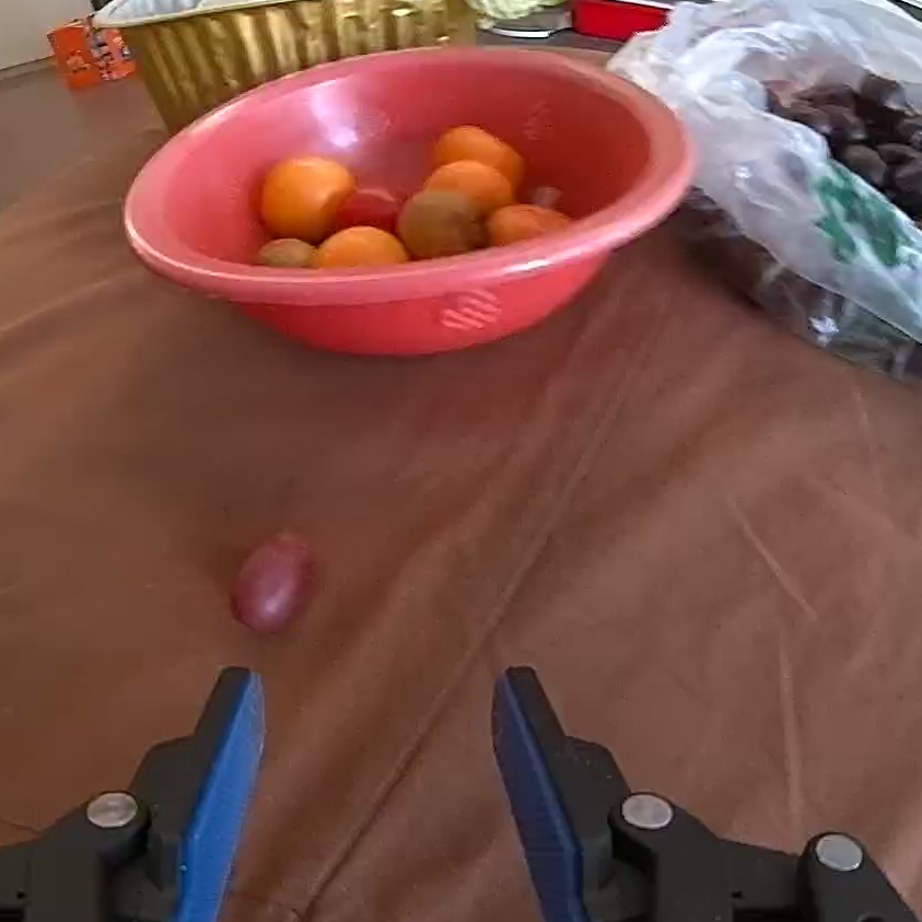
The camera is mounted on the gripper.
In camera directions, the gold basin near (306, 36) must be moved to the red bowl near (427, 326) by 2 inches to the right, 7 inches down and 3 inches back.
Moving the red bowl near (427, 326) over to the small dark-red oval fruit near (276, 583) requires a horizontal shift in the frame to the left.
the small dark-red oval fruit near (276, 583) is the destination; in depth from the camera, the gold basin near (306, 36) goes closer
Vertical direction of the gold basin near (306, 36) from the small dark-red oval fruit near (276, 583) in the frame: up
